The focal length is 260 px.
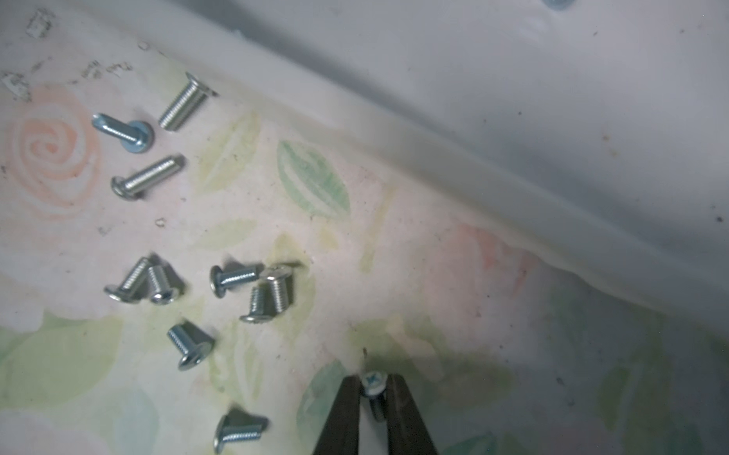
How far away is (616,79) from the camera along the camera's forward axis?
0.102 m

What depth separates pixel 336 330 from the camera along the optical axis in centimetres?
10.3

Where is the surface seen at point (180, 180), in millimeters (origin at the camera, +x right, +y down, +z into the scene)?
(-73, -18, 106)

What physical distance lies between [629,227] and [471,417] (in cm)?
9.1

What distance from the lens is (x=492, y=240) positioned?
10.3 cm

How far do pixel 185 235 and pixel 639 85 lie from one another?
18.4 cm

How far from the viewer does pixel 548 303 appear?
4.02 inches

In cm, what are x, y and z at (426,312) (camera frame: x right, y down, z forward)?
(2.4, 3.1, 10.3)

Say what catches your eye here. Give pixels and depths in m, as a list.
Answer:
- desktop (393, 257): 0.103 m

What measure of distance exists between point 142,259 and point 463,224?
0.409ft

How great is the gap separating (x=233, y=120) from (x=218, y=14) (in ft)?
0.127

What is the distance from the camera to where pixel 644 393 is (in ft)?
0.330

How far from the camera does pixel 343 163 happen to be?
10.5 cm

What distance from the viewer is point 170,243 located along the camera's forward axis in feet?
0.345

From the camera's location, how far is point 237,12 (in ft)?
0.342
